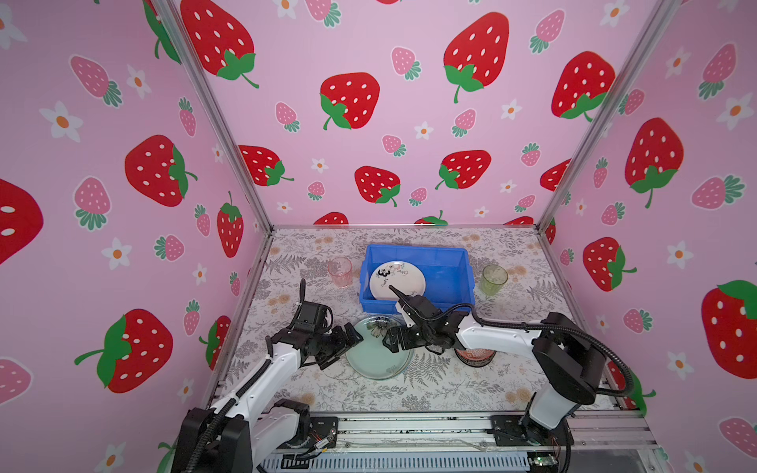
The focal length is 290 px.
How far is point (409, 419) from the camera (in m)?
0.790
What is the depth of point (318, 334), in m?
0.722
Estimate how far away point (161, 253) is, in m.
0.696
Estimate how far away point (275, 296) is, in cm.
103.0
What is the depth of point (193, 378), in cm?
80.7
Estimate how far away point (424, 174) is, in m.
1.087
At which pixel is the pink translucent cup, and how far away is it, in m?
(341, 271), 1.089 m
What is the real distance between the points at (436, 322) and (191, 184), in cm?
75.6
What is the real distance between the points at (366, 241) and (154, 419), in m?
0.871
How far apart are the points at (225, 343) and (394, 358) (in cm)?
57.5
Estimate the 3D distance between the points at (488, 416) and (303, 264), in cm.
80.4
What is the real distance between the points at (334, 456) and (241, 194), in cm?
92.7
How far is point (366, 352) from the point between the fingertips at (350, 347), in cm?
5.3
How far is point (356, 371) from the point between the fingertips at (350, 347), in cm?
7.2
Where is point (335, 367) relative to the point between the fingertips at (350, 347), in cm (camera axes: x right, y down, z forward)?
-4.9, 6.6, 1.6
